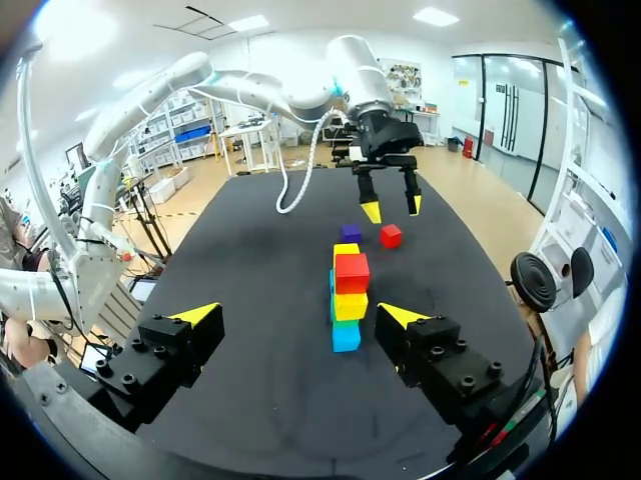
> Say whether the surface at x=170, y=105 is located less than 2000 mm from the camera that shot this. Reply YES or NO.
NO.
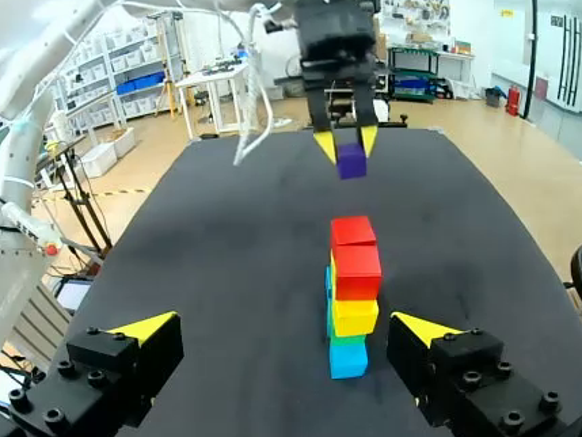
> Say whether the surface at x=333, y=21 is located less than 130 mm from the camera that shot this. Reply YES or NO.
NO.
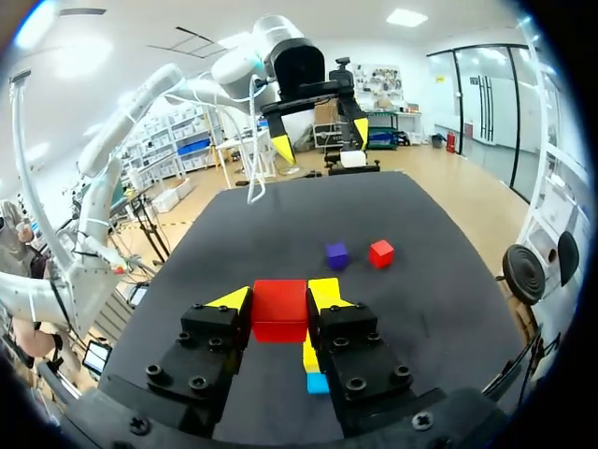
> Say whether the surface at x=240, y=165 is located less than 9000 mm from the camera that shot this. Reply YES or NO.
YES.
